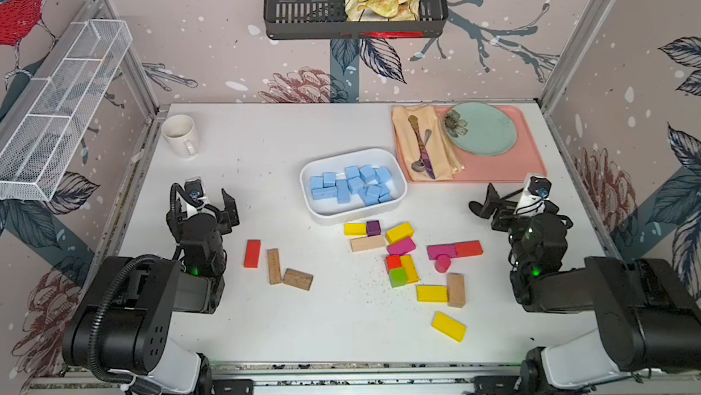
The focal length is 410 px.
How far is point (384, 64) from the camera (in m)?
1.18
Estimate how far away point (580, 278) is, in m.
0.57
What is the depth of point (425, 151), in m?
1.11
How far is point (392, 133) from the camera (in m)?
1.15
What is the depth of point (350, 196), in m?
1.02
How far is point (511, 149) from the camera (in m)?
1.09
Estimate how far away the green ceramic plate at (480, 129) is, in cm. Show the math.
True span: about 20.2 cm
Edge pixels: (444, 129), (517, 129)
Span in the image = 517 - 444 = 73 px
Depth = focal length * true span / span in the image = 410 * 20.2 / 73 = 113.5 cm
